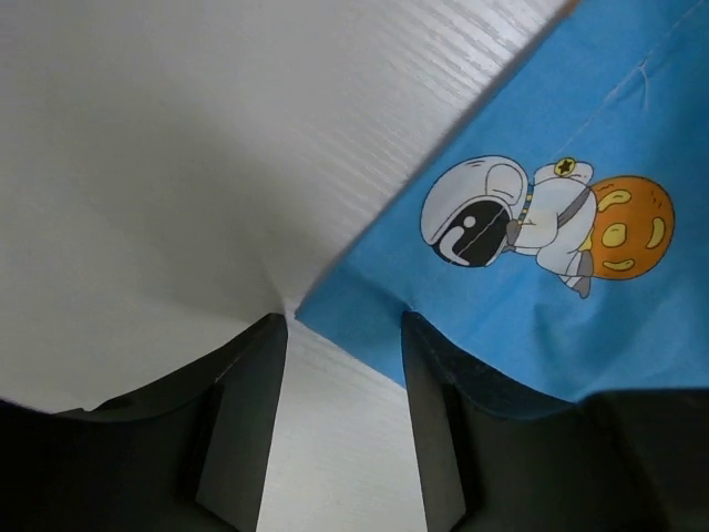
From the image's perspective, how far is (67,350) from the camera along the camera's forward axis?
0.482 feet

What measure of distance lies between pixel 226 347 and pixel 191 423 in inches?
1.59

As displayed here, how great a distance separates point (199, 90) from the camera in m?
0.116

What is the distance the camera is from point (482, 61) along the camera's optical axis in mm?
121

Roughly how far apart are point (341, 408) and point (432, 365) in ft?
0.288

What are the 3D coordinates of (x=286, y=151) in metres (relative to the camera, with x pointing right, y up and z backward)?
(-0.021, 0.035, -0.126)

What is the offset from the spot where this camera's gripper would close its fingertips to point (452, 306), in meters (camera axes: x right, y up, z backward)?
(0.040, 0.004, -0.007)

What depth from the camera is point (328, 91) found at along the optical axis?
0.119 metres

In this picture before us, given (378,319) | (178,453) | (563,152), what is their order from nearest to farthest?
(178,453) → (563,152) → (378,319)

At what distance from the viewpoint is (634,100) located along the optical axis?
130 millimetres

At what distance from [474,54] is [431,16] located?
1.6 cm

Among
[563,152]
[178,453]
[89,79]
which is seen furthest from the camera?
[563,152]

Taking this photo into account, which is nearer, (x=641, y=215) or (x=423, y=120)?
(x=423, y=120)

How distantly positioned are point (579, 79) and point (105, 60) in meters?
0.131

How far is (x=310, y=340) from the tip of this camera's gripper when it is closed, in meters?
0.016

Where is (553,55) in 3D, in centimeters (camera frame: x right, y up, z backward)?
(5.6, 6.1, -12.2)

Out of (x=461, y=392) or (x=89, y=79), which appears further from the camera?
(x=89, y=79)

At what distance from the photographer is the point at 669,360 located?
16.2 cm

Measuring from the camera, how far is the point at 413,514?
0.687ft

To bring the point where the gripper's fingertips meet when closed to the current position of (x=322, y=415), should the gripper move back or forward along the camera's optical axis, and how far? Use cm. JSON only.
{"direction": "forward", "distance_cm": 2.3}

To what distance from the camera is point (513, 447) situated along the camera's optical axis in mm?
48

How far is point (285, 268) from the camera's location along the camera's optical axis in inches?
5.61

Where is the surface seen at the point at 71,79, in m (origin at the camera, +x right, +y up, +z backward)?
(-0.074, 0.050, -0.111)

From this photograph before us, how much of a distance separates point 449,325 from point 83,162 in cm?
12.8

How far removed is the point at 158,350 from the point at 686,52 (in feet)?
0.626

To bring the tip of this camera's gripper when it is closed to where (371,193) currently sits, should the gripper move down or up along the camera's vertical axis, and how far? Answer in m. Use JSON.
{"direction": "up", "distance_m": 0.041}

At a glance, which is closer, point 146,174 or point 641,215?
point 146,174
